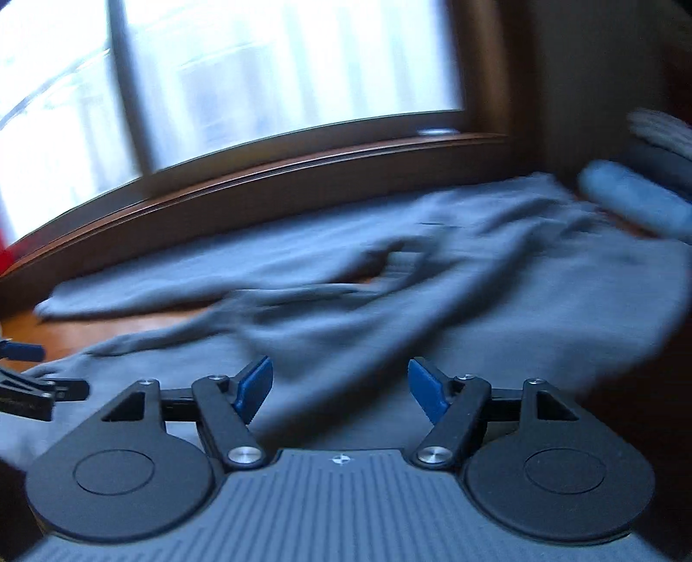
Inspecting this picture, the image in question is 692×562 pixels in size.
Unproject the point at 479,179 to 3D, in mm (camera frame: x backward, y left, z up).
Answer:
(-508, -222, 205)

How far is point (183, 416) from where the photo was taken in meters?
0.082

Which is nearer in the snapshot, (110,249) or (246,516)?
(246,516)

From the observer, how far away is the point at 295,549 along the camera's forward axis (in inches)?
1.39

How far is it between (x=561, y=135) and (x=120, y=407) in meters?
0.705

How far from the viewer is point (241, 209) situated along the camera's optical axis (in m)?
0.483

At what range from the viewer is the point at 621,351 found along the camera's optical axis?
16.6cm

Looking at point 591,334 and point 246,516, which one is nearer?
point 246,516

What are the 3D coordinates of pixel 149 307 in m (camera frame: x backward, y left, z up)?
(-0.338, 0.248, -0.014)

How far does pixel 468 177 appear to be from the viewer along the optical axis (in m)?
0.505

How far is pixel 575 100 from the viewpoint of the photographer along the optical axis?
0.427 m

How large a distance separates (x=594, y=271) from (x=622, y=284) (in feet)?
0.107

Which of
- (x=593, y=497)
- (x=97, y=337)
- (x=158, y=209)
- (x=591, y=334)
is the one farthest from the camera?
(x=158, y=209)

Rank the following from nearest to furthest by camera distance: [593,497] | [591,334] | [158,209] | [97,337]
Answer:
1. [593,497]
2. [591,334]
3. [97,337]
4. [158,209]

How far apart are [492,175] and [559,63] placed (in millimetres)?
291

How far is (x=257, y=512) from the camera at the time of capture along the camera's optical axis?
4.2 cm

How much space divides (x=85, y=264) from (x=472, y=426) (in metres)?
0.677

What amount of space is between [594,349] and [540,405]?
0.488 ft

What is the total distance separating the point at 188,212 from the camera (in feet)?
1.526

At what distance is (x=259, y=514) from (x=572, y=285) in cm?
28.9

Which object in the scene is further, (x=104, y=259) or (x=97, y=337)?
(x=104, y=259)

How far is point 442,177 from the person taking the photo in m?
0.502

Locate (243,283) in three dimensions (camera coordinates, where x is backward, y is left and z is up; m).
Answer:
(-0.328, 0.116, 0.013)
